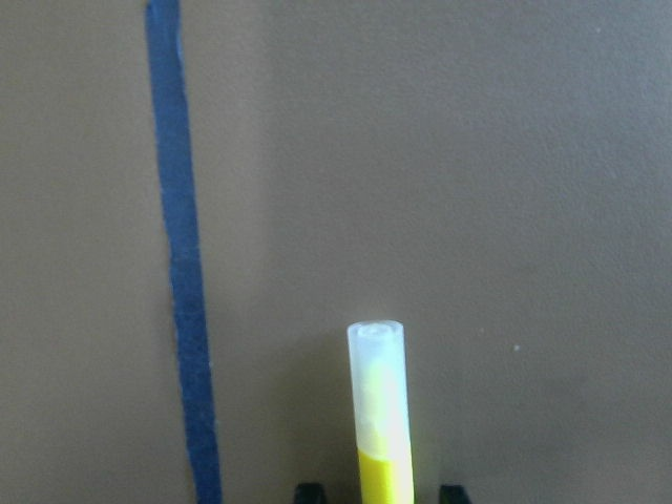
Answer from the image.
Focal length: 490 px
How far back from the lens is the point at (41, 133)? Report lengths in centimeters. I'd estimate 14.0 cm.
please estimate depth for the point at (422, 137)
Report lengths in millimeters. 136 mm from the camera.
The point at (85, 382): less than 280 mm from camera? Yep
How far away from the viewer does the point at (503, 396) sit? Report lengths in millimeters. Roughly 148 mm from the viewpoint.
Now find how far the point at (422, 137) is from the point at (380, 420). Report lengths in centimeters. Looks like 8.1 cm.
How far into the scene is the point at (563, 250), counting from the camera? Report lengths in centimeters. The depth is 14.0 cm.
